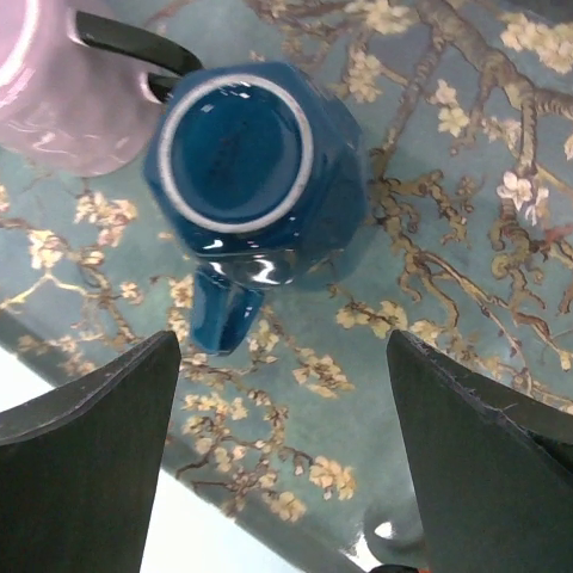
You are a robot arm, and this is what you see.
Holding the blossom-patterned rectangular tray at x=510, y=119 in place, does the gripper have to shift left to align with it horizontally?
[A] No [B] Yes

A

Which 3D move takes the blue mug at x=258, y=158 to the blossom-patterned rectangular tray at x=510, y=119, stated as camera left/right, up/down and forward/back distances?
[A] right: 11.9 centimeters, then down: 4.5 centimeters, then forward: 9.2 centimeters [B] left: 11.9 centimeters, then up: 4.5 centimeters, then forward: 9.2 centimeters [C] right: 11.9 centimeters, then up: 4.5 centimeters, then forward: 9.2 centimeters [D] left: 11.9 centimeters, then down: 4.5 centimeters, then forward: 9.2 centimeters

C

